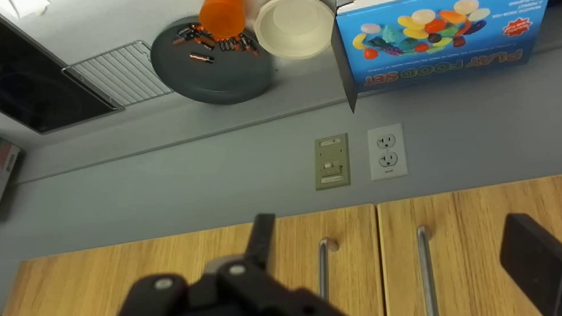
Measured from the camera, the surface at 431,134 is 77 centimetres away.
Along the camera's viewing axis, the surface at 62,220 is 112 centimetres out.
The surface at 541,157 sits 67 centimetres from the camera.
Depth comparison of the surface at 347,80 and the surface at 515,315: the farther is the surface at 347,80.
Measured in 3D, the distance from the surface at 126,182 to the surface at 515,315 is 97 centimetres.
